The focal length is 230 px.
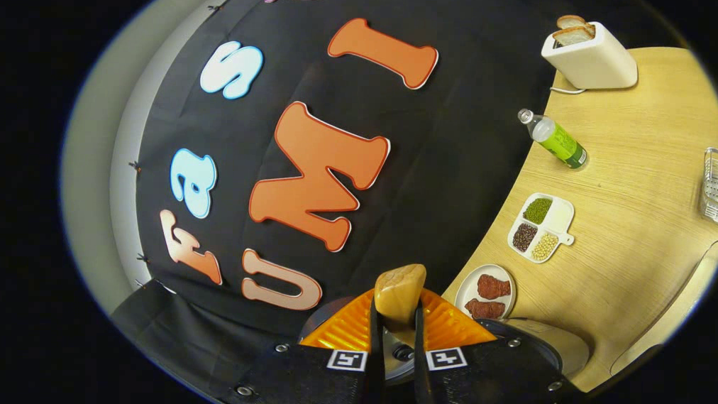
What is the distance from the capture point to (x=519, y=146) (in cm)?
55.3

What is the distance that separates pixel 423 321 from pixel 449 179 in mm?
589

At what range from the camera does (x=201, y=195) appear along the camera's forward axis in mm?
690

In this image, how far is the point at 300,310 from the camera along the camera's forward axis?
90.6 centimetres

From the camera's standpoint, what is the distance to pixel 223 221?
2.344ft

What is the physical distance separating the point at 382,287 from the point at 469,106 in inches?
24.48

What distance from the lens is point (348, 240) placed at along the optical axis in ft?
2.307

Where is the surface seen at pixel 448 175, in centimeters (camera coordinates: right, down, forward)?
(25.3, -8.6, 60.9)

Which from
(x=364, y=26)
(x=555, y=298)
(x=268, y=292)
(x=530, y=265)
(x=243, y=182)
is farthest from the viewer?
(x=268, y=292)

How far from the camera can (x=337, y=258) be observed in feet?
2.407

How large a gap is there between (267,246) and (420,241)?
51.5 cm

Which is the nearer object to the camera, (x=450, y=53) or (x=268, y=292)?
(x=450, y=53)

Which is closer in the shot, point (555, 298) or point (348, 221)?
point (555, 298)

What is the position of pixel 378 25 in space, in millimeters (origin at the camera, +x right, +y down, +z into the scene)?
(29, -565, 460)

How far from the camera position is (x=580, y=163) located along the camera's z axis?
30.5 cm

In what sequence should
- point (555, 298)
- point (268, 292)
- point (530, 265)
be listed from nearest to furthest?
point (555, 298) < point (530, 265) < point (268, 292)

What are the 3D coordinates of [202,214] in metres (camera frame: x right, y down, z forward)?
(-0.603, 0.065, 0.717)

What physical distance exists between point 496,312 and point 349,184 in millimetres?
551

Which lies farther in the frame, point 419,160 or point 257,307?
point 257,307

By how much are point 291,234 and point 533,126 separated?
0.731 m

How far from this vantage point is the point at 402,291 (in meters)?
0.101

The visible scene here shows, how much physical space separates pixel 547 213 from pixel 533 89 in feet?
1.541

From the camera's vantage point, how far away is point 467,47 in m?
0.460
